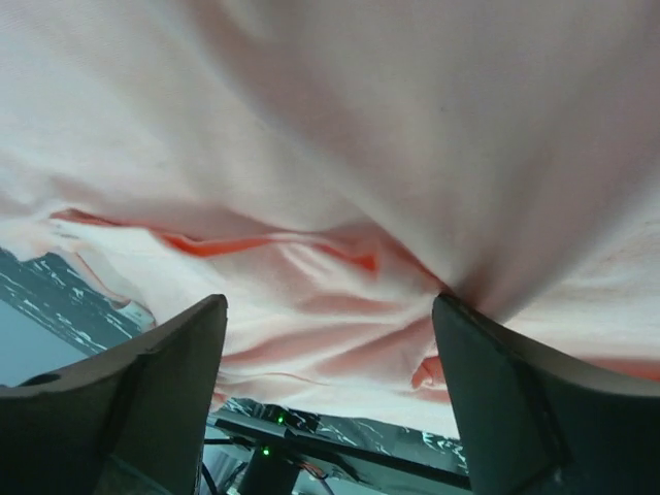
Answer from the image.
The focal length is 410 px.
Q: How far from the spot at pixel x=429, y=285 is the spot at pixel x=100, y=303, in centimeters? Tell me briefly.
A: approx 29.6 cm
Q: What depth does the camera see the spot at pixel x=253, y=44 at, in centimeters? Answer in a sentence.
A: I'd say 10.0 cm.
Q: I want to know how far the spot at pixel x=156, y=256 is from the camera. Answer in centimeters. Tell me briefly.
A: Around 19.7 cm.
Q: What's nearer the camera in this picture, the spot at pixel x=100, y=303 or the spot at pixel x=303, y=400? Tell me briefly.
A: The spot at pixel x=303, y=400, it seems.
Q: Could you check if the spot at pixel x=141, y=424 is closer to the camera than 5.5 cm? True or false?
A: false
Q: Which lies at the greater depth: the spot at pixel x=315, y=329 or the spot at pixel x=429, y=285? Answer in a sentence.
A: The spot at pixel x=315, y=329 lies farther out.
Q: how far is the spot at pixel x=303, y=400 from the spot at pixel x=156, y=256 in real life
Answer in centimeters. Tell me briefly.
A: 14.3 cm
